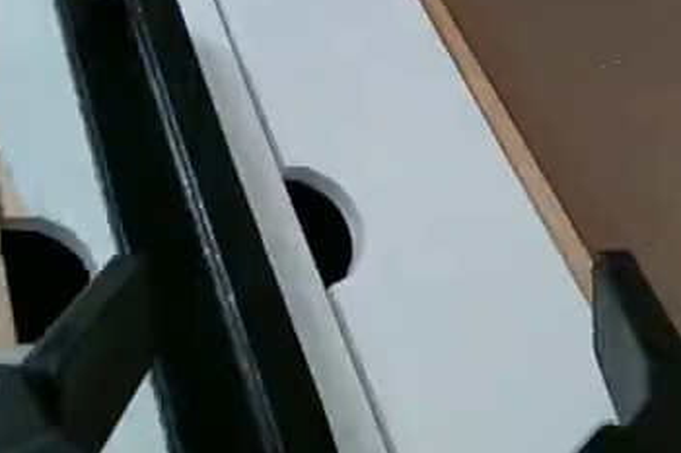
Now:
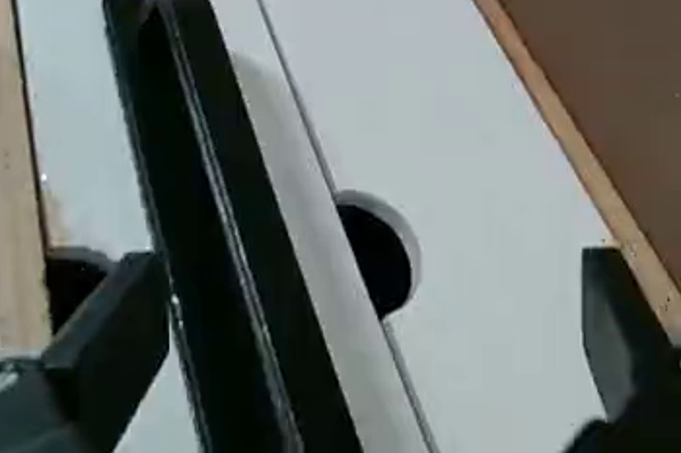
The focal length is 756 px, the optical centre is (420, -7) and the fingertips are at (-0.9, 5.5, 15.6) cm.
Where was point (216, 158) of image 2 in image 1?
[180, 134]
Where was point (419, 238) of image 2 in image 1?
[363, 217]
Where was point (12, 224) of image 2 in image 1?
out of view
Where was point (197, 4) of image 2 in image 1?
out of view
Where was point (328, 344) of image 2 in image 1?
[292, 320]
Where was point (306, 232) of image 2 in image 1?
[263, 206]
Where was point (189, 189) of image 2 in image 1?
[146, 162]
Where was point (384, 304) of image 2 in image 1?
[329, 274]
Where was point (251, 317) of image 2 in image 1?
[216, 286]
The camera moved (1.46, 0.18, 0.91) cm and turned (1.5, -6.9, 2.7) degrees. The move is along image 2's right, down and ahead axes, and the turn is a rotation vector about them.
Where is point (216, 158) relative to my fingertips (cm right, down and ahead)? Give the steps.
Same point in image 1: (180, 134)
Lens distortion: small
With the camera's turn undone = (180, 134) rotated by (-1.5, 6.9, -2.7) degrees = (283, 159)
Shift in x = 283 − 216 = 67 px
Pixels from centre = 283 − 420 = -137 px
Depth = (focal length × move right − pixels from centre × move ahead) / shift = (756 × 1.46 − (-137) × 0.91) / 67 = (1103.76 − (-124.67)) / 67 = 1228.43 / 67 = 18.3 cm
Right of the camera = (x − centre x) × depth / focal length = (216 − 420) × 18.3 / 756 = -4.9 cm
Down from the camera = (y − centre y) × depth / focal length = (158 − (-7)) × 18.3 / 756 = 4.0 cm
From the fingertips = (right, down, depth) − fingertips = (-4.9, 4.0, 18.3) − (-0.9, 5.5, 15.6) = (-4.0, -1.5, 2.7) cm
If I closed now, would that point be between the fingertips? no
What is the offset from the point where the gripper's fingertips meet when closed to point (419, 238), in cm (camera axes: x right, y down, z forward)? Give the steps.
Same point in image 1: (363, 217)
Lens distortion: small
With the camera's turn undone = (363, 217) rotated by (-1.5, 6.9, -2.7) degrees = (465, 239)
Shift in x = 465 − 419 = 46 px
Pixels from centre = 465 − 420 = 45 px
Depth = (focal length × move right − pixels from centre × move ahead) / shift = (756 × 1.46 − 45 × 0.91) / 46 = (1103.76 − 40.95) / 46 = 1062.81 / 46 = 23.1 cm
Right of the camera = (x − centre x) × depth / focal length = (419 − 420) × 23.1 / 756 = 0.0 cm
Down from the camera = (y − centre y) × depth / focal length = (238 − (-7)) × 23.1 / 756 = 7.5 cm
From the fingertips = (right, down, depth) − fingertips = (0.0, 7.5, 23.1) − (-0.9, 5.5, 15.6) = (0.9, 2.0, 7.5) cm
If I closed now, would that point be between the fingertips? no
